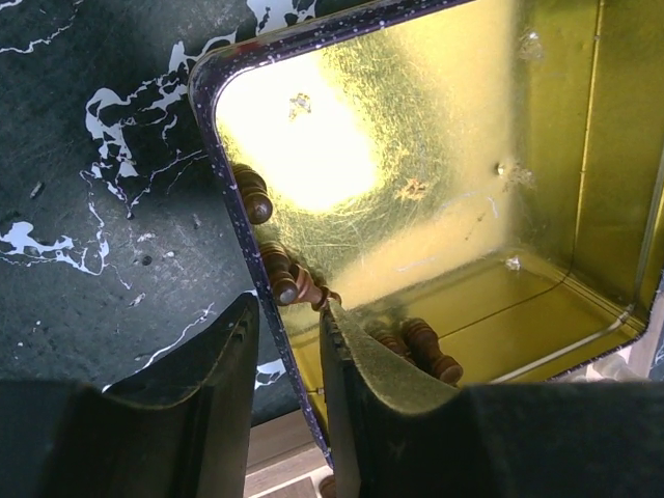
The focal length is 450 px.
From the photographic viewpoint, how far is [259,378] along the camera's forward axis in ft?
0.729

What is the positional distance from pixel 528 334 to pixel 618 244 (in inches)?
2.35

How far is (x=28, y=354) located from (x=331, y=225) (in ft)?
0.447

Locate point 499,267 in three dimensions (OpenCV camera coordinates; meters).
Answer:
(0.087, 0.009, 0.241)

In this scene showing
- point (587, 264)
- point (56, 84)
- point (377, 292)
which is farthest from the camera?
point (587, 264)

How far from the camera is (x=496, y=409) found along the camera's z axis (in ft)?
0.108

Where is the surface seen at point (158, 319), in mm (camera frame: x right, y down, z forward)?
(-75, 30, 187)

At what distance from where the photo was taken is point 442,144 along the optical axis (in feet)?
0.640

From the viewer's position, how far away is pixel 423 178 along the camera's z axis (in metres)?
0.199

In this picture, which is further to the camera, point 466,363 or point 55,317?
point 466,363

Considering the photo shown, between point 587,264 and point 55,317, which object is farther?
point 587,264

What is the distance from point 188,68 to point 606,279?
0.724 feet

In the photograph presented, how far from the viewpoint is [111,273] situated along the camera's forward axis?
171mm

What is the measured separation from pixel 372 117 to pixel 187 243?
0.089 meters

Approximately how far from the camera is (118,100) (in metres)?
0.146

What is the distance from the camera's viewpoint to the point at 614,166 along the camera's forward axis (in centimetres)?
21.0

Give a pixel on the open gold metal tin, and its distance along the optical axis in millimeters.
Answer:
(485, 156), 206 millimeters

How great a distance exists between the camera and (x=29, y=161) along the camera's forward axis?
14.4 centimetres
